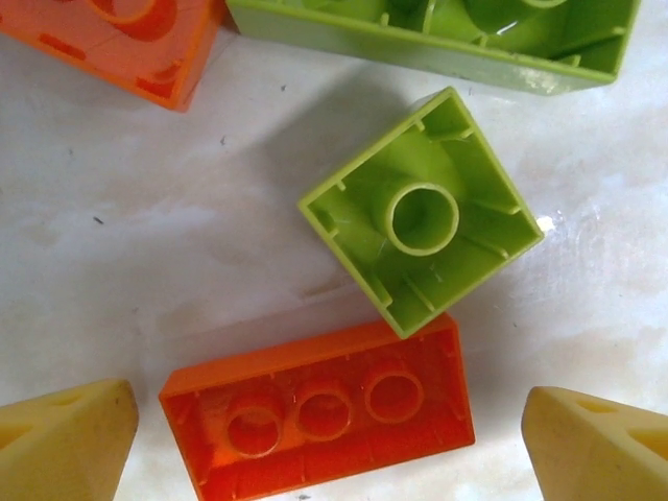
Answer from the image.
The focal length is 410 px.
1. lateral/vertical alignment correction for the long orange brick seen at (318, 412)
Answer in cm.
I'd say 0.3 centimeters left and 0.2 centimeters down.
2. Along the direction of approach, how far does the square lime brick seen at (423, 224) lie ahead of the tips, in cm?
Still 0.8 centimeters.
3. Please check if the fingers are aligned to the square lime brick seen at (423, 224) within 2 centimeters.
no
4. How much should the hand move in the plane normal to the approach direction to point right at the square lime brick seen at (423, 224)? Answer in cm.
It's 1.8 centimeters right and 4.1 centimeters up.
